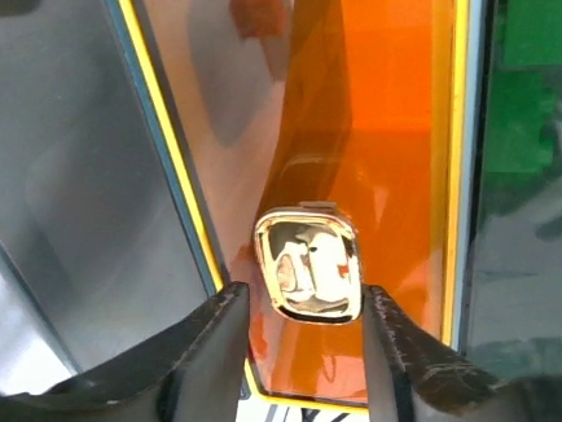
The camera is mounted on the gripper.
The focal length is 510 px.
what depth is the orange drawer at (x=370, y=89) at 11.3 cm
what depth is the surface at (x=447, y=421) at 5.3 cm
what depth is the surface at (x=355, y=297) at 13.5 cm
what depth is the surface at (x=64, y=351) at 21.1 cm
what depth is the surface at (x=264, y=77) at 11.7 cm
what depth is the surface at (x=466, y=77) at 10.4 cm
